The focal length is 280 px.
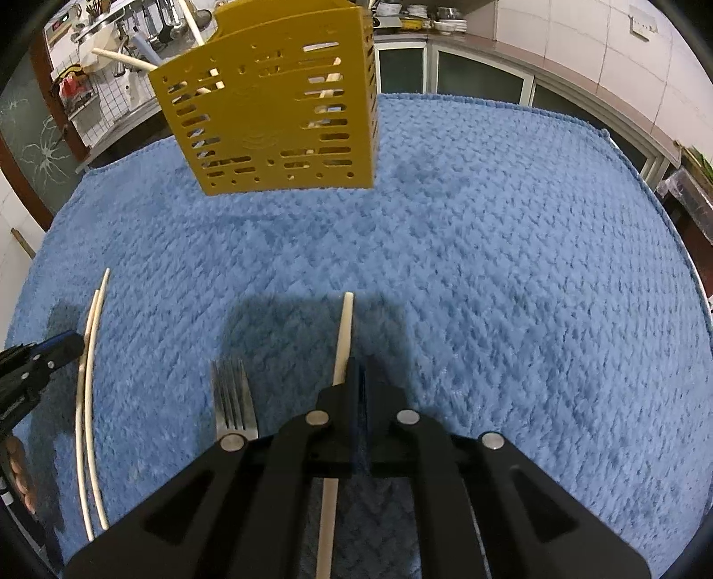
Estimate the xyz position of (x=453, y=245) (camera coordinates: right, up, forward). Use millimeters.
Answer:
(58, 28, 158)

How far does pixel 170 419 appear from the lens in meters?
0.12

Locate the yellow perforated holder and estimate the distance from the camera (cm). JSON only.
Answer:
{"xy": [276, 111], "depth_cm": 14.1}

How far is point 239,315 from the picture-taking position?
5.70 inches

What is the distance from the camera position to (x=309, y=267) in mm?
157

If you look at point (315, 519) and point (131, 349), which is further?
point (131, 349)

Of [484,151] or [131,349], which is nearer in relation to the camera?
[131,349]

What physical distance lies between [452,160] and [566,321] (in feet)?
0.51

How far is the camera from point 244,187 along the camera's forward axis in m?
0.20

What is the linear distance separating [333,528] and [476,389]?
0.09m

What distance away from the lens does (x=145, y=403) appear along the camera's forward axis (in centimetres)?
11.9

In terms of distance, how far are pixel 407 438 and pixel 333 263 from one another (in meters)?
0.11

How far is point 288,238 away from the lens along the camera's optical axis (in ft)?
0.56

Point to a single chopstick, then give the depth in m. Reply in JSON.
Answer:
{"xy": [344, 338], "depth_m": 0.130}

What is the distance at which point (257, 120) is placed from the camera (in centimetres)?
14.7

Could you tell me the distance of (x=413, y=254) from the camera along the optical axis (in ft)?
0.51

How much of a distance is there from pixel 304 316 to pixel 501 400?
0.11m

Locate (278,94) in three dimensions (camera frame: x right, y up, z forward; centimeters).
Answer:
(-4.8, 12.1, 13.0)

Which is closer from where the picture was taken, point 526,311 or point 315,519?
point 315,519
